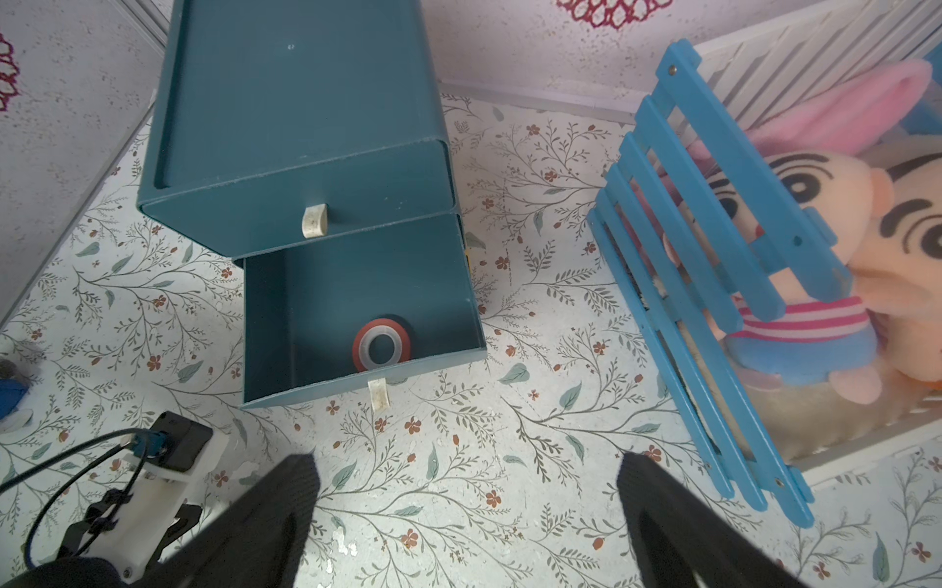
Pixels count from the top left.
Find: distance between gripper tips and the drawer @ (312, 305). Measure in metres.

Close to 0.298 metres.

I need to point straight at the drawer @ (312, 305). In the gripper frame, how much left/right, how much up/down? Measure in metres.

Move 0.164 metres left and 0.080 metres down.

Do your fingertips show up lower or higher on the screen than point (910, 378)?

The fingertips are lower in the camera image.

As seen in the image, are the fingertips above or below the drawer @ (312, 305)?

In the image, the fingertips are below the drawer @ (312, 305).

